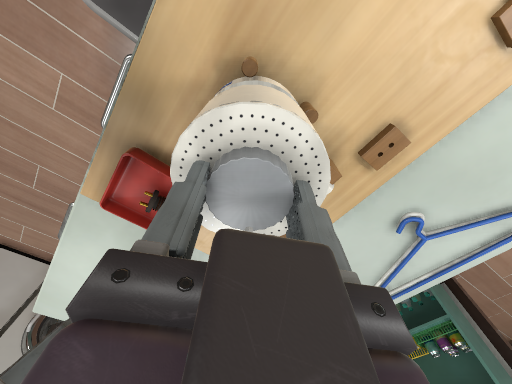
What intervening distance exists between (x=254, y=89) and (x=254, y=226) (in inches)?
3.92

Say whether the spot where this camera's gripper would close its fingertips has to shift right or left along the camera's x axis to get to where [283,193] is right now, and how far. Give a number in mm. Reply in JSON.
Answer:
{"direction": "right", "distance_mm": 22}

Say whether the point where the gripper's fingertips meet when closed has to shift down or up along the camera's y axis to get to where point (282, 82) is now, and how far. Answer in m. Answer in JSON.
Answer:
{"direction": "up", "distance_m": 0.120}

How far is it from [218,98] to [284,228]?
0.367 ft

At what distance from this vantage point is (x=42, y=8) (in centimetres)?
89.7

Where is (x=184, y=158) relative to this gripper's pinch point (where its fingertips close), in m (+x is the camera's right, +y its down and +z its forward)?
(-0.044, -0.019, -0.009)

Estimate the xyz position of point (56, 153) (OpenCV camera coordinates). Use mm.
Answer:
(-1121, -216, 1252)

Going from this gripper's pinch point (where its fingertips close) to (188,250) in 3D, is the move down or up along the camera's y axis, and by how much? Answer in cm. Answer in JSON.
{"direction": "down", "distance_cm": 3.3}

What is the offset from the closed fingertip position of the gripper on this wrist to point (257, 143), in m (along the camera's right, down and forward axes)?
(0.005, -0.028, -0.016)

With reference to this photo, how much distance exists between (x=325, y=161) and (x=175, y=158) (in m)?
0.100

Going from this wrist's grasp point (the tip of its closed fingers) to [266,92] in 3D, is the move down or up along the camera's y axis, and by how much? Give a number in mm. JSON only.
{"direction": "up", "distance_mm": 68}

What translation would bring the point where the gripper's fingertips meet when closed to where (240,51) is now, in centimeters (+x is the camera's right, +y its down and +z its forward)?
(-1.2, -14.5, 7.6)

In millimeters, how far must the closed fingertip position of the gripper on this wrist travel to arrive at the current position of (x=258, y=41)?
168

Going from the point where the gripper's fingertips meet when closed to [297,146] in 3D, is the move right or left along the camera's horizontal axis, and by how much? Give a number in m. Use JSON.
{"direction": "right", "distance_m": 0.031}

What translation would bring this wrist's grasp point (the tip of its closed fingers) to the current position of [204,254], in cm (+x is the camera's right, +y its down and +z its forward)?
(-9.8, 12.7, 28.2)

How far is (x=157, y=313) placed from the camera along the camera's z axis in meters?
0.056

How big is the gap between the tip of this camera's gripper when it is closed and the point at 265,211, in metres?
0.020

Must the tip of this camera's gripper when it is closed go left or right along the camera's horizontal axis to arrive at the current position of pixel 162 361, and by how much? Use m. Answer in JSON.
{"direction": "left", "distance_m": 0.016}

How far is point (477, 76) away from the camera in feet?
0.810

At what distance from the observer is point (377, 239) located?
41.6 centimetres
